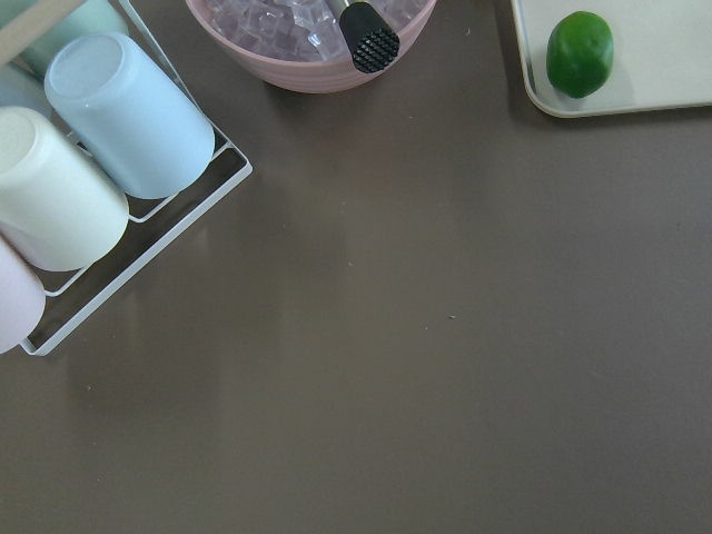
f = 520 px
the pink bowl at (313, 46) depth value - 39 cm
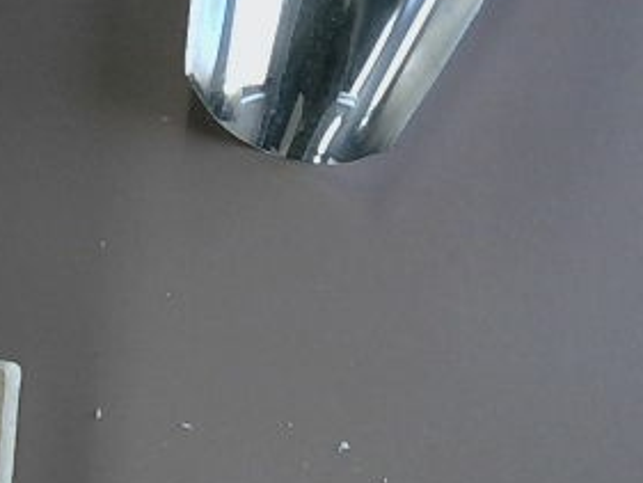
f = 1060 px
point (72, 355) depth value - 34 cm
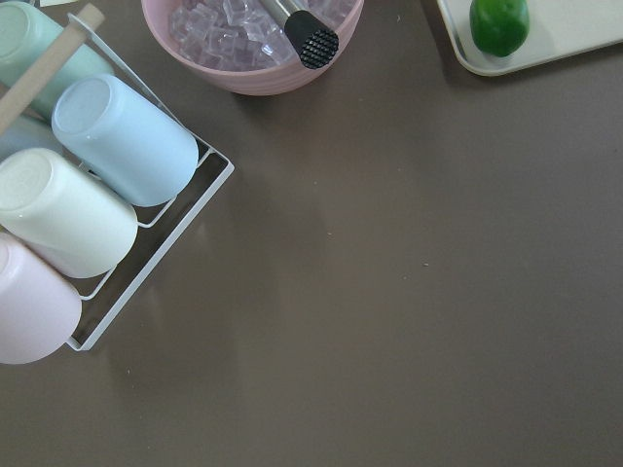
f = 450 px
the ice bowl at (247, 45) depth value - 41 cm
